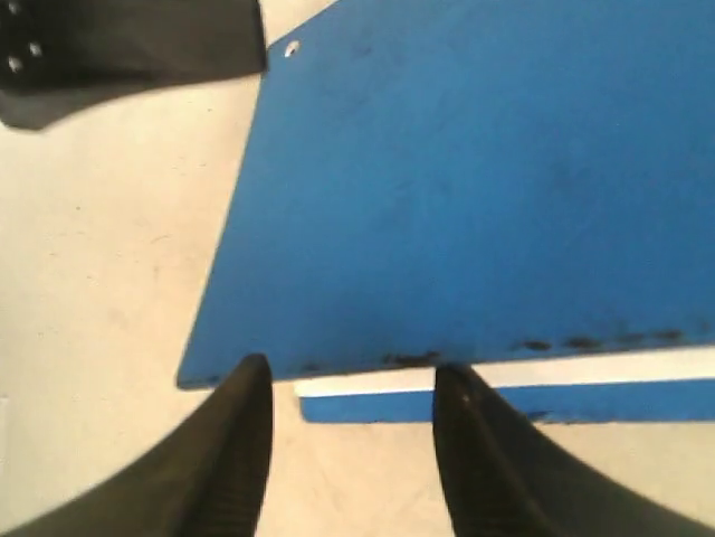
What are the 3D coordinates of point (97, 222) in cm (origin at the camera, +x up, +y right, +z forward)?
(1.6, -17.6, 38.0)

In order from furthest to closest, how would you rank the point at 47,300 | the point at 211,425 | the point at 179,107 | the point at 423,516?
1. the point at 47,300
2. the point at 179,107
3. the point at 423,516
4. the point at 211,425

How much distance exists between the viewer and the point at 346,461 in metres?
0.194

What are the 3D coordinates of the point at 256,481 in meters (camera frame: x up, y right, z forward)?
(-0.042, -0.018, 0.098)

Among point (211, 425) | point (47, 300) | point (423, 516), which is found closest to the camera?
point (211, 425)

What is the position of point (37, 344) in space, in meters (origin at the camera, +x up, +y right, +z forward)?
(-0.072, -0.232, 0.406)

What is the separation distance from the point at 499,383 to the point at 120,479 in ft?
0.324

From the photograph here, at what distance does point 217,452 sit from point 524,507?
0.042m

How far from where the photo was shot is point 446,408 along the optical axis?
108 millimetres

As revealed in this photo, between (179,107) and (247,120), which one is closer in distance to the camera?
(247,120)

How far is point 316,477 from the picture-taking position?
20.2 cm

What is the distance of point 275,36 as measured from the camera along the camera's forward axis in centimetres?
28.1

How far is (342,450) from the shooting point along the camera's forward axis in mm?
196

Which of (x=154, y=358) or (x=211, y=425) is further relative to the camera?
(x=154, y=358)

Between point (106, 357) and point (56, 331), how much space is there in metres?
0.084

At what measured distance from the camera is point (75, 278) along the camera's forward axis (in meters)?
0.386

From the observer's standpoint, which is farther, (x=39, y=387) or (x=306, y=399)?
(x=39, y=387)

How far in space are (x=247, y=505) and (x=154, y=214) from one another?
26.4 cm

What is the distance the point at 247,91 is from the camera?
11.33 inches

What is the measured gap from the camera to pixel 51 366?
14.97 inches

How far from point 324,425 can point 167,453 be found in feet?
0.431

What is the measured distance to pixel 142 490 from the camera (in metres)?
0.070
